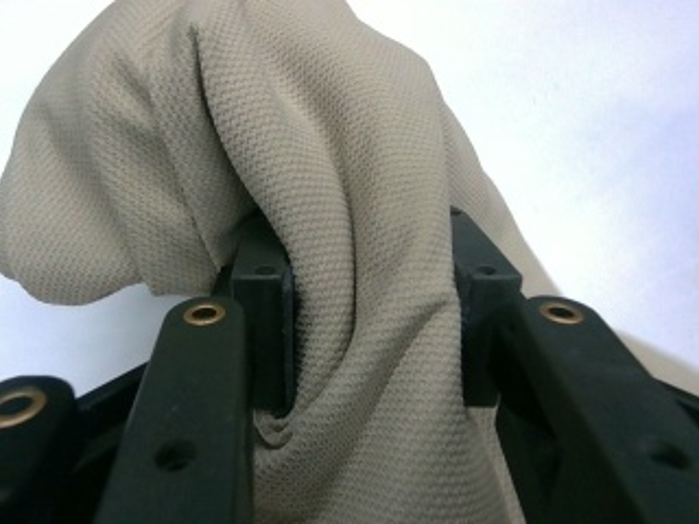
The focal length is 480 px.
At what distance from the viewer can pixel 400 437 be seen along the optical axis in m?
0.081

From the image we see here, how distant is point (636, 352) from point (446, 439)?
0.124 meters

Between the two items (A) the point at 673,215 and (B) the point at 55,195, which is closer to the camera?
(B) the point at 55,195

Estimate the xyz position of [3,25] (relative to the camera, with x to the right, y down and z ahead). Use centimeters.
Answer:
(-17.5, -12.0, 22.8)

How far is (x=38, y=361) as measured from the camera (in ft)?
0.456

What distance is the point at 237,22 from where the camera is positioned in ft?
0.289

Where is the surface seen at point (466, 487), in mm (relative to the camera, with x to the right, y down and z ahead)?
(20, 38, 81)

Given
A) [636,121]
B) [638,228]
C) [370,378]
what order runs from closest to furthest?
[370,378] → [638,228] → [636,121]

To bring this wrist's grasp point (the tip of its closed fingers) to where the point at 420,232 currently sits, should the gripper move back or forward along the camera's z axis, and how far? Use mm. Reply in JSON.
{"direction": "back", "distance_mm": 23}

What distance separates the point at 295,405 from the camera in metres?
0.088

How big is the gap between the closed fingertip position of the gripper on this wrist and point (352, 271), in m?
0.019

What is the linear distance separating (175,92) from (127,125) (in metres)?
0.013

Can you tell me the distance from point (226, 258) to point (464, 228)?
52 mm

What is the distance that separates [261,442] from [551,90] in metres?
0.244

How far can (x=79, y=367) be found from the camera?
14.0 cm

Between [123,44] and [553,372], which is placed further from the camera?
[123,44]

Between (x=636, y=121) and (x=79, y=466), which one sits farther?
(x=636, y=121)

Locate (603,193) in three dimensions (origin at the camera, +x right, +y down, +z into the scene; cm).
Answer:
(11.3, -3.1, 21.7)

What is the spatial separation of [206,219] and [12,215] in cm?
4.0

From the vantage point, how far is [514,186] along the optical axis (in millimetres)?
211

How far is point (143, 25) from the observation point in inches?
3.53

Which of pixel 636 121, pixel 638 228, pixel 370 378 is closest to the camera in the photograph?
pixel 370 378

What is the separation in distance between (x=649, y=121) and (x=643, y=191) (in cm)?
5.5

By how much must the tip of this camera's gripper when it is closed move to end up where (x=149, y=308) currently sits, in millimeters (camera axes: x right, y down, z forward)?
(-70, 14, 43)

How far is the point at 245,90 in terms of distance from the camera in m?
0.086

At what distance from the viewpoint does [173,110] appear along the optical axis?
0.087 metres

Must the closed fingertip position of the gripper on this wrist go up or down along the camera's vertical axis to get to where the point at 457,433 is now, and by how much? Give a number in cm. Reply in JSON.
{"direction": "down", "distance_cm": 2.7}
